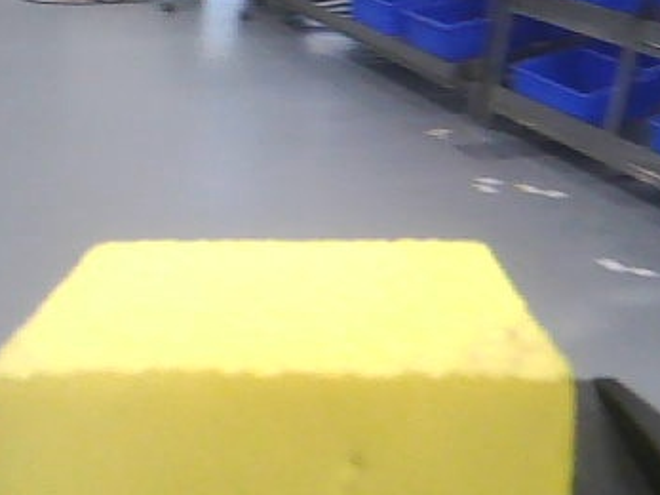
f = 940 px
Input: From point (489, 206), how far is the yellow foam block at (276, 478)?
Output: Around 311 centimetres
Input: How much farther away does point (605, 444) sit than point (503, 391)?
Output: Around 2 centimetres
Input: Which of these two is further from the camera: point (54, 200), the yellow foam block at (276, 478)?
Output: Point (54, 200)
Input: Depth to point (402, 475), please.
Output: Around 8 centimetres
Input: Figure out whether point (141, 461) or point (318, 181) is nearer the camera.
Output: Point (141, 461)
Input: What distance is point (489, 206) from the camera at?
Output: Around 314 centimetres
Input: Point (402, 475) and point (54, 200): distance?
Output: Around 297 centimetres
